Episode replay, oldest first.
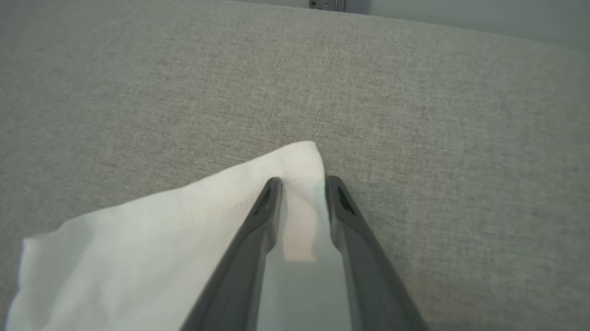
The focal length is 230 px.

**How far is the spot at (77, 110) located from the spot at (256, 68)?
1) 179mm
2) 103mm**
2)

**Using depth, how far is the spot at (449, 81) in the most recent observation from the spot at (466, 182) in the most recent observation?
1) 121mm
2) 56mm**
2)

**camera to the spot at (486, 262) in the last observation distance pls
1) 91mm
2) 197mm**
1)

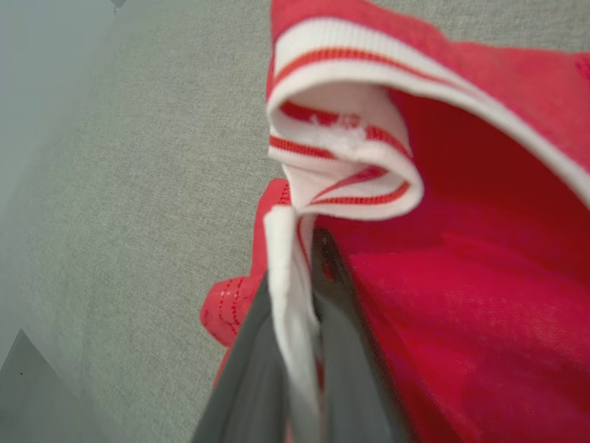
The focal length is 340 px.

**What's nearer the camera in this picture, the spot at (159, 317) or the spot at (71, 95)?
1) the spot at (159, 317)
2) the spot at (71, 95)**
1)

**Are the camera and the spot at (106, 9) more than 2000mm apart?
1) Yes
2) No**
2)

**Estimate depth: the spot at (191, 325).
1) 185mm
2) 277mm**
1)

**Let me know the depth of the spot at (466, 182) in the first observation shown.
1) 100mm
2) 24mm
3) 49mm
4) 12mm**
1)

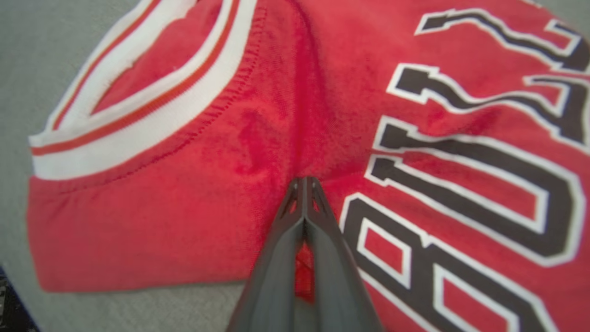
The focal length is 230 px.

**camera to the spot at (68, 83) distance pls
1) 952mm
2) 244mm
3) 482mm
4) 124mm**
4)

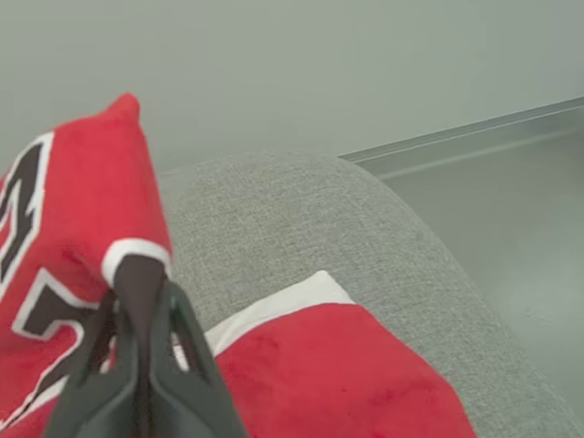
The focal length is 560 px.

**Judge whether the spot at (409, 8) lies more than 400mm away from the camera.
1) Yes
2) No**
1)

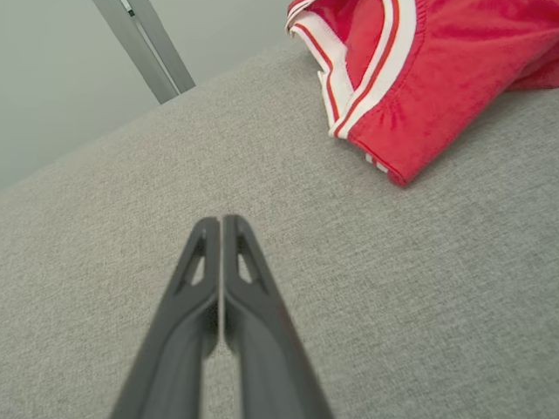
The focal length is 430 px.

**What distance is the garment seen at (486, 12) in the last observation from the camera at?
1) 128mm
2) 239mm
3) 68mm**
2)

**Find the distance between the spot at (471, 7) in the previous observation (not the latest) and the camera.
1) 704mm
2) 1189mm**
1)

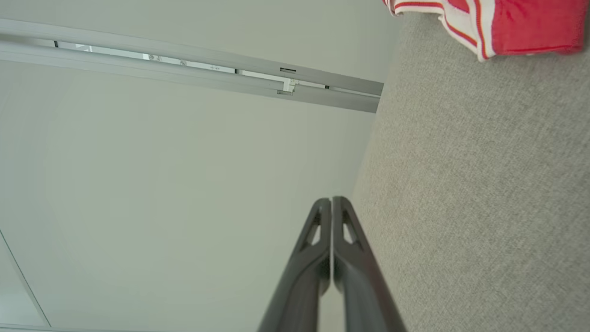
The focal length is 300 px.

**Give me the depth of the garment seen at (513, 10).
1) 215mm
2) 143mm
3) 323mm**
2)

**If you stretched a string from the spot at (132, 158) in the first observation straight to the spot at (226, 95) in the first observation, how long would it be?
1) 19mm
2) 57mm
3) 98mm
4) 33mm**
2)

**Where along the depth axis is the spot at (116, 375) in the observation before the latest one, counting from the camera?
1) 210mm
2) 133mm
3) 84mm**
1)

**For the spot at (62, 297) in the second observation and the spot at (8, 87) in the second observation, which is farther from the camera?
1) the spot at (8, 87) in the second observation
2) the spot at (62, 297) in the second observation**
1)

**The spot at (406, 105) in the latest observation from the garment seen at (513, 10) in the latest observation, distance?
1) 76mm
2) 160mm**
2)

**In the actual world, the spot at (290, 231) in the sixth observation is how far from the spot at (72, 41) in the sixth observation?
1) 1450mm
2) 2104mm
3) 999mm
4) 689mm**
4)

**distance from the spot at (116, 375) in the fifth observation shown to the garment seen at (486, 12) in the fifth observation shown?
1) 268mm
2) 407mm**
1)

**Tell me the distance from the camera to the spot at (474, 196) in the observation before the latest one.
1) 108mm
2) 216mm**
2)

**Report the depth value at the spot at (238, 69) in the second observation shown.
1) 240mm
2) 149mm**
1)

